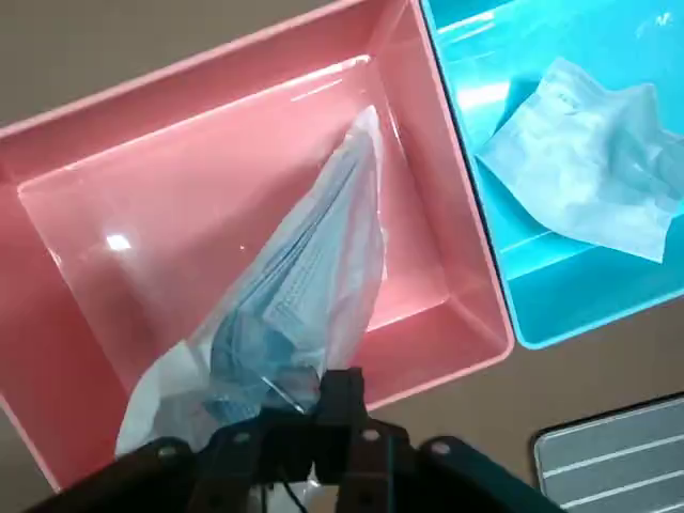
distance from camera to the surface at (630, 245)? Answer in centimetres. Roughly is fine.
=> 33 centimetres
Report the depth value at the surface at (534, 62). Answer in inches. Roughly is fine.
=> 13 inches
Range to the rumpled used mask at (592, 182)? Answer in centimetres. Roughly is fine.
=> 34 centimetres
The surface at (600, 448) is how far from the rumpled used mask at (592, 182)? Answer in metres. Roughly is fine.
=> 0.27 metres
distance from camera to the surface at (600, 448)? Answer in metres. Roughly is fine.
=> 0.42 metres
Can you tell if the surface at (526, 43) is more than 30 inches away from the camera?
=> no
